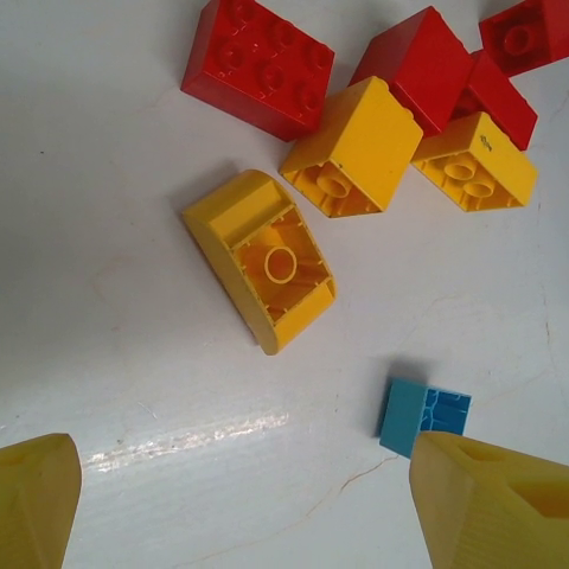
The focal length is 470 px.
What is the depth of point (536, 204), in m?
0.271
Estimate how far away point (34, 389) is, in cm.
14.6
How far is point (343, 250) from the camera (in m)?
0.203
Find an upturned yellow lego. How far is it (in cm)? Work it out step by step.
Pixel: (262, 257)
Opposite edges: (223, 186), (307, 325)
Size in pixels = √((307 - 223)² + (325 - 186)²) = 162 px
True size ≈ 5.9 cm
Depth = focal length × true size / size in pixels = 470 × 5.9 / 162 = 17.1 cm
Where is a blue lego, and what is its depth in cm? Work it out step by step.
Pixel: (423, 415)
Opposite edges: (382, 411), (463, 433)
Size in pixels = √((463 - 382)² + (433 - 411)²) = 84 px
True size ≈ 3.9 cm
Depth = focal length × true size / size in pixels = 470 × 3.9 / 84 = 21.8 cm
